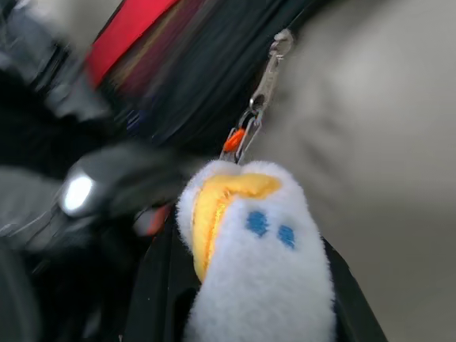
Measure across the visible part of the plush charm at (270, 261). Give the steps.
True size ≈ 2.8 cm
Edges: (194, 264), (327, 259)
Apparent size = √((327 - 194)² + (264 - 259)²) = 133 px
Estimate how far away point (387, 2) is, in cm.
12.4
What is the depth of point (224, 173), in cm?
7.8
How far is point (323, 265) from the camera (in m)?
0.063
